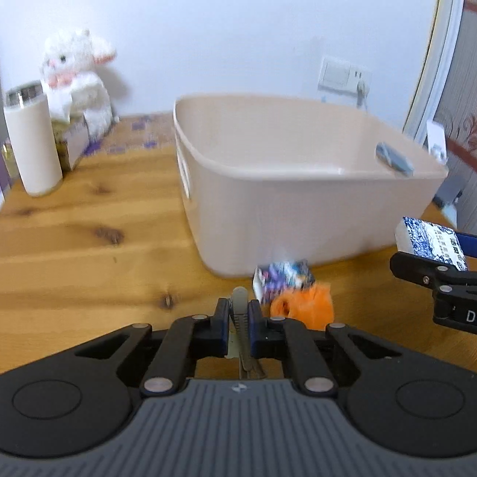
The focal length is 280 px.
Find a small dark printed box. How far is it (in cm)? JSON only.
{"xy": [283, 279], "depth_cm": 23.1}
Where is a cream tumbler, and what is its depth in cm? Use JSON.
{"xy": [35, 146], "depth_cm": 26.8}
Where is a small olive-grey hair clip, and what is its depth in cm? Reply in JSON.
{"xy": [239, 301], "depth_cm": 13.3}
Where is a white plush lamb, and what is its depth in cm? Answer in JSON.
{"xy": [75, 84], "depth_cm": 35.1}
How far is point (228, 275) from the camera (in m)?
0.243
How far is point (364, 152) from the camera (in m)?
0.381
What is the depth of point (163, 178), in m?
0.366
